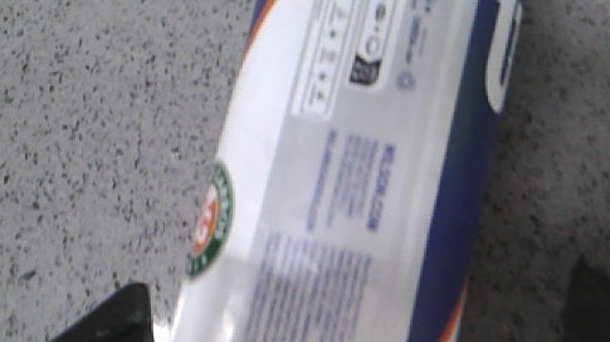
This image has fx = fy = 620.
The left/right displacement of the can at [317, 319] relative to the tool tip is 10 millimeters to the left.
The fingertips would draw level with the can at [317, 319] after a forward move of 16 millimeters.
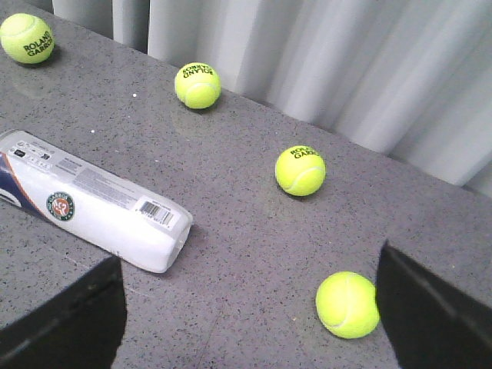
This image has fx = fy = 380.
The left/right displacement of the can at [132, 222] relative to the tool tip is 113 millimeters to the left.
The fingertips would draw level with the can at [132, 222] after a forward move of 232 millimeters.
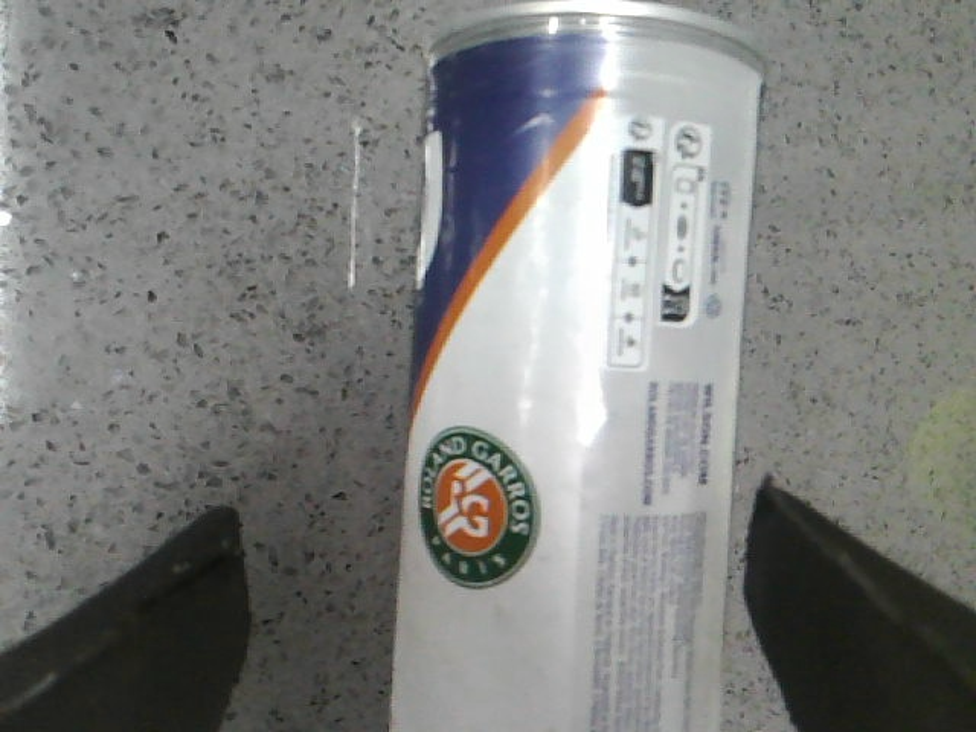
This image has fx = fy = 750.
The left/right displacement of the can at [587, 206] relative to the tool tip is 13 millimeters to the right.
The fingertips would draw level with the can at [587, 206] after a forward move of 20 millimeters.
